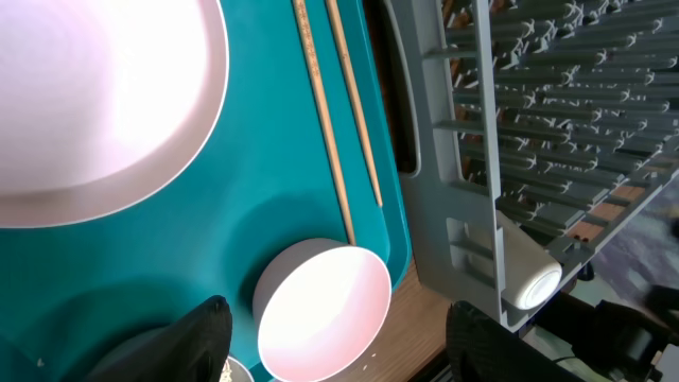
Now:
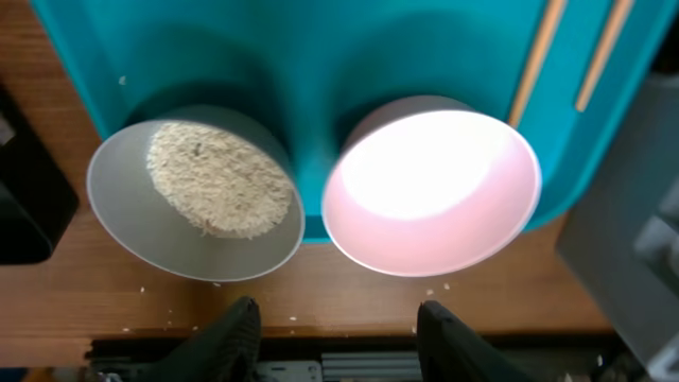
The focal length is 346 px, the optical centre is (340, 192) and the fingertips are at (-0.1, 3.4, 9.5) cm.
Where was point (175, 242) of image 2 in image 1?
out of view
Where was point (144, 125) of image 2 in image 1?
out of view
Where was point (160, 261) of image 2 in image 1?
out of view
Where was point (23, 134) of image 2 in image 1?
out of view
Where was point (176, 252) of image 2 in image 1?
out of view
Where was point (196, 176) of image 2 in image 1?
out of view
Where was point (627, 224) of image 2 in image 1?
[442, 254]
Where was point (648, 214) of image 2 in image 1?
[448, 246]
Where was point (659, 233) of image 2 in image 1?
[457, 253]
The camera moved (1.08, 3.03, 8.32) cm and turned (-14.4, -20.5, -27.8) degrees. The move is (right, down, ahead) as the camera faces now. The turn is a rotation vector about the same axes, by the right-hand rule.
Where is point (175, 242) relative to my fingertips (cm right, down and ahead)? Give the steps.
In image 1: out of view, so can't triangulate
Estimated depth ~ 23.0 cm
Right of the camera = (x - centre x) * depth / focal length = (175 - 340) * 23.0 / 346 = -11.0 cm
Down from the camera = (y - centre y) * depth / focal length = (242 - 192) * 23.0 / 346 = 3.3 cm
From the fingertips = (right, down, depth) - fingertips = (-11.0, 3.3, 23.0) - (-0.1, 3.4, 9.5) = (-10.9, -0.1, 13.5) cm
Would the fingertips close on that exact spot? no
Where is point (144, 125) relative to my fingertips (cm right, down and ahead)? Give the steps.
In image 1: out of view, so can't triangulate
Estimated depth ~ 17.7 cm
Right of the camera = (x - centre x) * depth / focal length = (144 - 340) * 17.7 / 346 = -10.0 cm
Down from the camera = (y - centre y) * depth / focal length = (125 - 192) * 17.7 / 346 = -3.4 cm
From the fingertips = (right, down, depth) - fingertips = (-10.0, -3.4, 17.7) - (-0.1, 3.4, 9.5) = (-9.9, -6.8, 8.2) cm
Would the fingertips close on that exact spot? no
